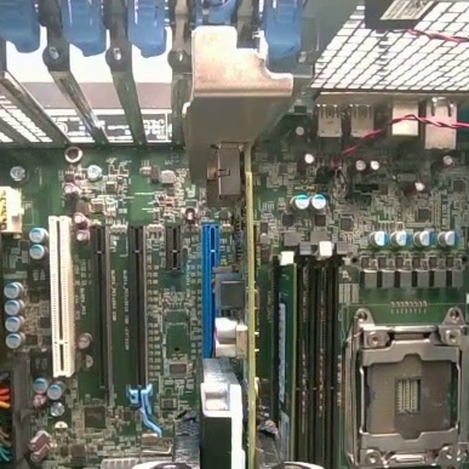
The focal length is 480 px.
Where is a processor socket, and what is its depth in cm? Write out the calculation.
Position in the image: (407, 372)
Opposite edges: (407, 325), (407, 465)
Apparent size = 465 - 325 = 140 px
Physical size ≈ 8.3 cm
Distance from the camera = focal length × physical size / apparent size = 480 × 8.3 / 140 = 28.5 cm
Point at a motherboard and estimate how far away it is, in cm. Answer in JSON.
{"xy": [383, 372], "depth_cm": 27.6}
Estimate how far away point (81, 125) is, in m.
0.223
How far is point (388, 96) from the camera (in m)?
0.238
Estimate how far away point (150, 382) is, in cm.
27.2
